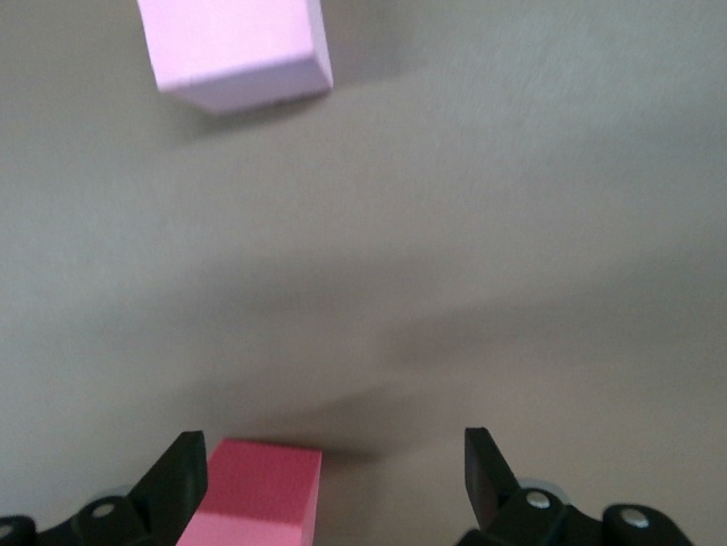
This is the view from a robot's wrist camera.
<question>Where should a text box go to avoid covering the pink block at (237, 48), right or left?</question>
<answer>right</answer>
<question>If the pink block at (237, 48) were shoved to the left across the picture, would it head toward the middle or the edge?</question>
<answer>the edge</answer>
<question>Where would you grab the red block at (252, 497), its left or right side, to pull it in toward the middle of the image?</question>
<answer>right</answer>
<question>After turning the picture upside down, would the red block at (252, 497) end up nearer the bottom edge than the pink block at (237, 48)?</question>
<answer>no</answer>
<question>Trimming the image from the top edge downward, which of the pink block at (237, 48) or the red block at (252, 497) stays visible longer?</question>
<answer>the red block</answer>
